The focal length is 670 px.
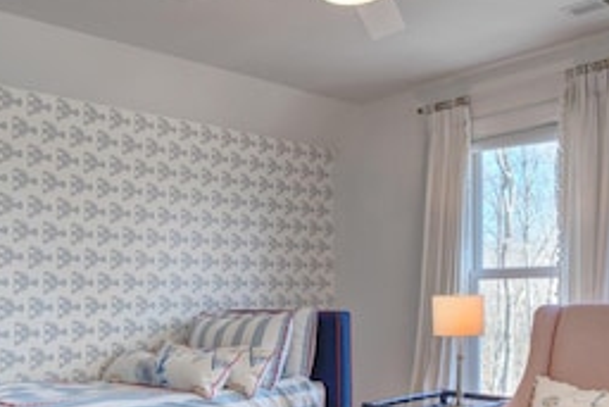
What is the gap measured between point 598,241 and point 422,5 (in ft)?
4.95

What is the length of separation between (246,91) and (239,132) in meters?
0.31

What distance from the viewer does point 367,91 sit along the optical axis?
4779mm

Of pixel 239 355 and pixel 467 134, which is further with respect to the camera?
pixel 467 134

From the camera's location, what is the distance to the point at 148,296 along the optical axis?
399cm

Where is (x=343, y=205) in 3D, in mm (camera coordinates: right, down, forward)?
(288, 43, 5118)

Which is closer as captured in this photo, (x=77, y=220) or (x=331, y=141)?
(x=77, y=220)

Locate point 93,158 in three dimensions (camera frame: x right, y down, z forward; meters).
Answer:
(-1.19, -0.24, 3.85)

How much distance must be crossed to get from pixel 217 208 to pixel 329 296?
122cm

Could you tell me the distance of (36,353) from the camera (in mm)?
3491

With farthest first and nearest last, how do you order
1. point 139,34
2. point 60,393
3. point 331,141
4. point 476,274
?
point 331,141, point 476,274, point 139,34, point 60,393

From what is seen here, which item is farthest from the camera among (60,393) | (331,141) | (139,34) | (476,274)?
(331,141)

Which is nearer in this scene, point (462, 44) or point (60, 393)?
point (60, 393)

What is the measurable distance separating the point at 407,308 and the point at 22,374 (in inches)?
98.5

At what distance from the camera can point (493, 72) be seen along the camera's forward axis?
4293 mm

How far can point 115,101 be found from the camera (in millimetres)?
3959

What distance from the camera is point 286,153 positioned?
16.0 ft

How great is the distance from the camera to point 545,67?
4041 millimetres

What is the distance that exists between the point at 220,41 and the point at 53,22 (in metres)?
0.84

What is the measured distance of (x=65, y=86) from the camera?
12.3ft

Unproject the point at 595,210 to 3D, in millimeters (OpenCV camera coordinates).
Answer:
(1532, 57, 3631)

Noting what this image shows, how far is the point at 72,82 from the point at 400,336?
263cm

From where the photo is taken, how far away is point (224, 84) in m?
4.27
